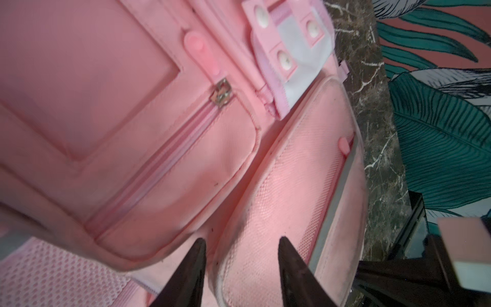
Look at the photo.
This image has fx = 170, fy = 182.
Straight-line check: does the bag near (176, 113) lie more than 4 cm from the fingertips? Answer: Yes
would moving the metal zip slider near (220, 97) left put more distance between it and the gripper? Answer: Yes
